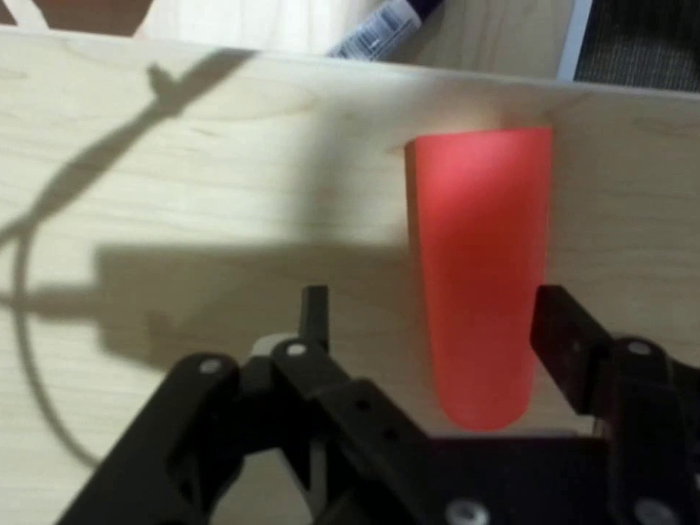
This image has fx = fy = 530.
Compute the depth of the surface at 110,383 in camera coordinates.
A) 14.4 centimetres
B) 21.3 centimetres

B

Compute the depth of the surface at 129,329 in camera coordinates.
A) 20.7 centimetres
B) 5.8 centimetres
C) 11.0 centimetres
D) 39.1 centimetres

A

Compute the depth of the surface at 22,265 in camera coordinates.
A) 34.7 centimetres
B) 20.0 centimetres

B

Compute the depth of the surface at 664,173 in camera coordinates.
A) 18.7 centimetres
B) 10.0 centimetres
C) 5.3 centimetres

A

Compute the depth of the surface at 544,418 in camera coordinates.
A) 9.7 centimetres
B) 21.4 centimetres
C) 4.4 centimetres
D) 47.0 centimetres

B

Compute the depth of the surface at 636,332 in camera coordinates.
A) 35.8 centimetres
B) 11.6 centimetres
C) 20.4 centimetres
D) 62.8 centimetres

C

